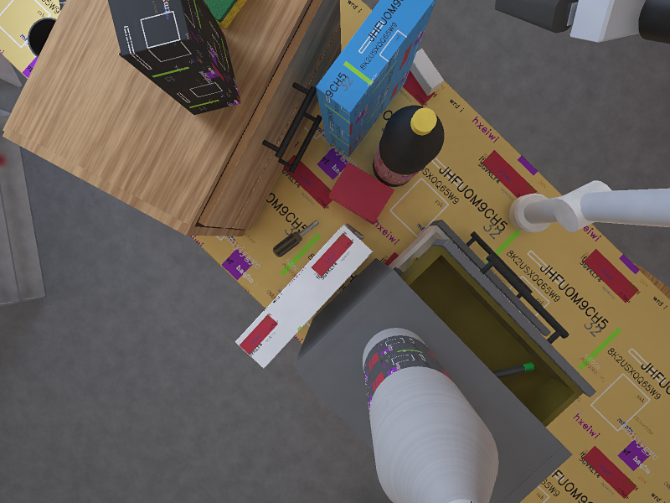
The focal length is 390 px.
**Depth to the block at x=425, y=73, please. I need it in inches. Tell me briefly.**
Somewhere near 30 inches.

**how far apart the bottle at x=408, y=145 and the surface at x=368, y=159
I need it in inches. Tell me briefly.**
About 11 inches.

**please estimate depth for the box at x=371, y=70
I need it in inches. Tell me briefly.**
Roughly 20 inches from the viewpoint.

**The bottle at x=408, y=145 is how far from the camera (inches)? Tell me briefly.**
Somewhere near 21 inches.

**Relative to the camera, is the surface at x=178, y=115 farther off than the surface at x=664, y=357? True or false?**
false

